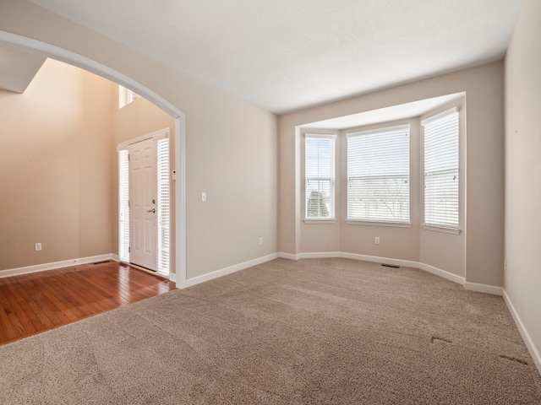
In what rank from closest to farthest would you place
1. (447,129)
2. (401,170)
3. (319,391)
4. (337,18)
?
(319,391) < (337,18) < (447,129) < (401,170)

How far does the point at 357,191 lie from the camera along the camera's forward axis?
16.5 ft

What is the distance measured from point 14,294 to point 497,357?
526 centimetres

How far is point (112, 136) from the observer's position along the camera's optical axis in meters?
5.33

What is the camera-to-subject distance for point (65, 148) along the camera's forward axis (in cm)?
471

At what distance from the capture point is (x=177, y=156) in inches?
135

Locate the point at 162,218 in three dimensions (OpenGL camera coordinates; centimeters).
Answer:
(-176, -27, -412)

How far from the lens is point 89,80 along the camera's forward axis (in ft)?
16.5

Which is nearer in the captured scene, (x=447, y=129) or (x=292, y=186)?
(x=447, y=129)

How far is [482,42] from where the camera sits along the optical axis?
2758 mm

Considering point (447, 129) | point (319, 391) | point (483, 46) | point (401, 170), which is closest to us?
point (319, 391)

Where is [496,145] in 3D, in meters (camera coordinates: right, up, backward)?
(2.78, 0.70, -3.11)

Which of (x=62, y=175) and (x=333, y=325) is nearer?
(x=333, y=325)

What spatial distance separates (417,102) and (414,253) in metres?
2.51

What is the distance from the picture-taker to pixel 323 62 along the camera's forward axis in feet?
10.4

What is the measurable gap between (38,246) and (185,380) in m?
4.38

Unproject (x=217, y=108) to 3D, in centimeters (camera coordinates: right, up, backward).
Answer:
(-82, 145, -391)

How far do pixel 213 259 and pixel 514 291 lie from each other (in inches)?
140

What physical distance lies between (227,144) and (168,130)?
923mm

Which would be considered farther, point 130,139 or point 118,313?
point 130,139

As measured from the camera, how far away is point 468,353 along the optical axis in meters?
1.97

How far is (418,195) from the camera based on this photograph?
4418 mm

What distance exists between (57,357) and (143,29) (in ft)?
9.90
